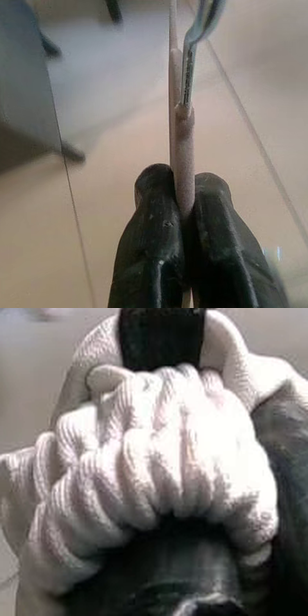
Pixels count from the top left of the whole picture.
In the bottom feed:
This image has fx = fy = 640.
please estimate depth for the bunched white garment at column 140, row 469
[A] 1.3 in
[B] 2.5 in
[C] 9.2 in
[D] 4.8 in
[B]
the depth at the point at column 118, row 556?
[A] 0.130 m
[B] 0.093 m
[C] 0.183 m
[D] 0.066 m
[D]
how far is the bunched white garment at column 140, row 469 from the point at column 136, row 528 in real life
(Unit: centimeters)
0.6 cm
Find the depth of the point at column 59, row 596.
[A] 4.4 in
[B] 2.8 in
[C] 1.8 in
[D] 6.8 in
[B]
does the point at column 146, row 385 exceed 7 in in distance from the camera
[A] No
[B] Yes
[A]
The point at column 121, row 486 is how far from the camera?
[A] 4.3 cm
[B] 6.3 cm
[B]
